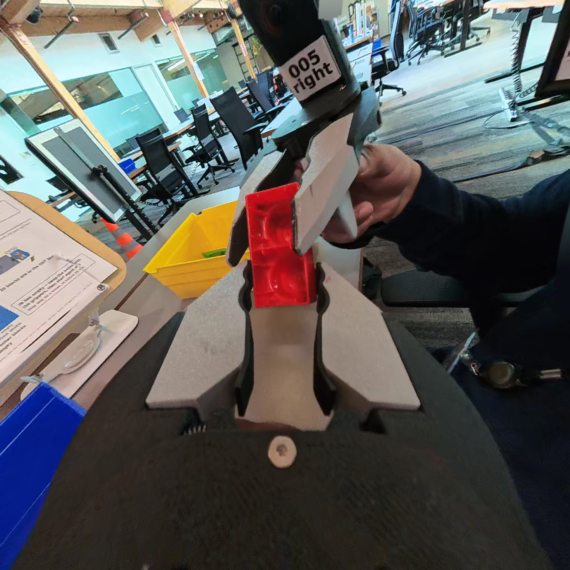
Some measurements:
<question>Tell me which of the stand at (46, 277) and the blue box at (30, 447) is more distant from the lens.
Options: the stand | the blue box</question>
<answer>the stand</answer>
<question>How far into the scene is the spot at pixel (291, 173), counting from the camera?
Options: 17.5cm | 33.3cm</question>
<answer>17.5cm</answer>
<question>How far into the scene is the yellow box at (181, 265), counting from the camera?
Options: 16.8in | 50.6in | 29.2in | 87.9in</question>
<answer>16.8in</answer>
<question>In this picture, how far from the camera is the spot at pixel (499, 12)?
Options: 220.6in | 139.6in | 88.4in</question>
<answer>88.4in</answer>
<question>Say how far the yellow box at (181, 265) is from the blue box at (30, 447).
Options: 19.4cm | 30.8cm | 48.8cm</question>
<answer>30.8cm</answer>
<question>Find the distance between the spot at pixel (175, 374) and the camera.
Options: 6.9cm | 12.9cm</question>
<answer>6.9cm</answer>
